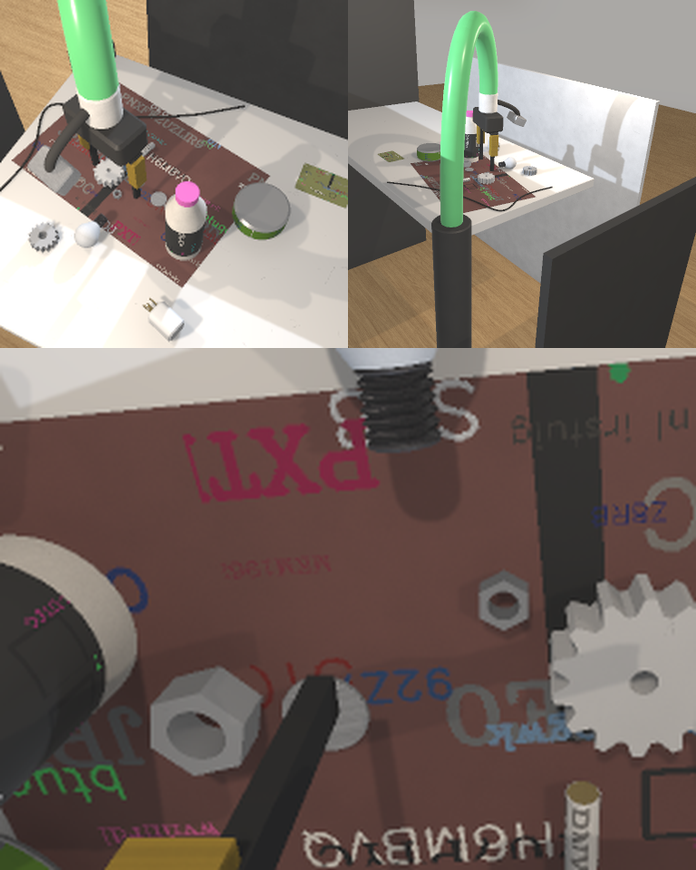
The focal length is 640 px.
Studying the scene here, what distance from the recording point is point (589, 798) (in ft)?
0.601

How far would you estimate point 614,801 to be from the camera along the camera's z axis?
19.1cm

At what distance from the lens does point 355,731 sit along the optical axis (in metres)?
0.199

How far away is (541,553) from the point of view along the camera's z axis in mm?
159

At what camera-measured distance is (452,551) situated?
166 mm

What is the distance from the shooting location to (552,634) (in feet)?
0.551

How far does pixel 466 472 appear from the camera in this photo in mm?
155

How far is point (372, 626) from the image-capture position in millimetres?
183
